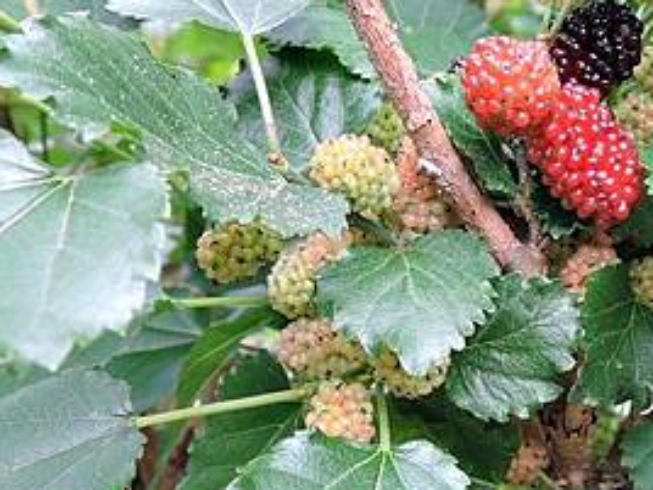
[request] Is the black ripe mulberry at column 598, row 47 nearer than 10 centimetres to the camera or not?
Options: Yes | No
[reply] No
